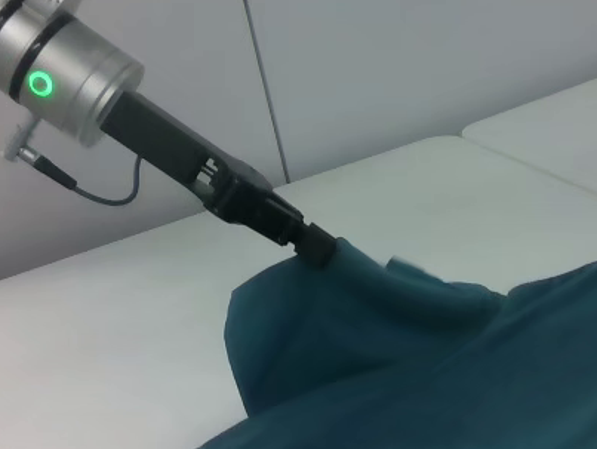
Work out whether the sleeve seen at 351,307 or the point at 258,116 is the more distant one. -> The point at 258,116.
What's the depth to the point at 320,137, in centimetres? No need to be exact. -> Around 90 cm.
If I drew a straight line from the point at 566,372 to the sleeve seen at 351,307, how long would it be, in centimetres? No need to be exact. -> Around 13 cm.
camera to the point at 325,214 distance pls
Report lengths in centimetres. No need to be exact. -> Around 78 cm.
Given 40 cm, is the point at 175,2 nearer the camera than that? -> No.
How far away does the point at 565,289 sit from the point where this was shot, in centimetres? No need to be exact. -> Around 57 cm.
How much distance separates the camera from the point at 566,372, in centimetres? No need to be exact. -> Around 50 cm.
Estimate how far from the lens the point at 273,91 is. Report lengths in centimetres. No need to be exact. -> Around 87 cm.
